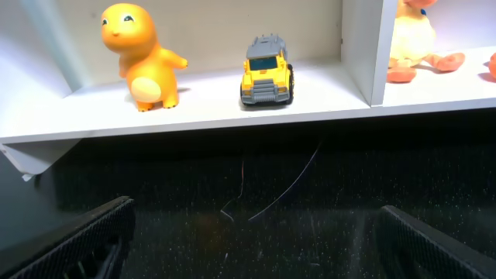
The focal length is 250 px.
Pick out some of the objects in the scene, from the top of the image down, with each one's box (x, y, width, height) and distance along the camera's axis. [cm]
- yellow plush duck: [388, 0, 77, 82]; 30.5 cm
- orange dinosaur figurine: [102, 3, 86, 109]; 28.5 cm
- yellow toy truck: [240, 34, 54, 72]; 28.3 cm

